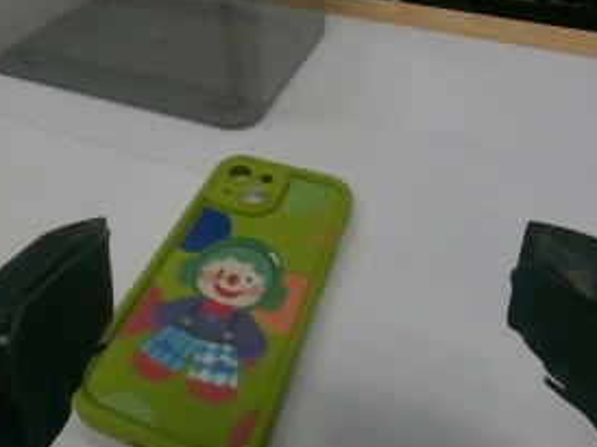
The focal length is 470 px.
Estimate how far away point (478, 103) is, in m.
0.314
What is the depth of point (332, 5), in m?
0.446
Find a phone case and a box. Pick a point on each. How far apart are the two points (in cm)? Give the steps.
Phone case: pixel (181, 391), depth: about 17.2 cm
Box: pixel (177, 38), depth: about 26.4 cm
Offset across the image: about 16.5 cm
Depth offset = 26.4 - 17.2 = 9.2 cm
Total distance = sqrt(offset across the image^2 + depth offset^2) = sqrt(16.5^2 + 9.2^2) = 18.9 cm
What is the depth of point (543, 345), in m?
0.081
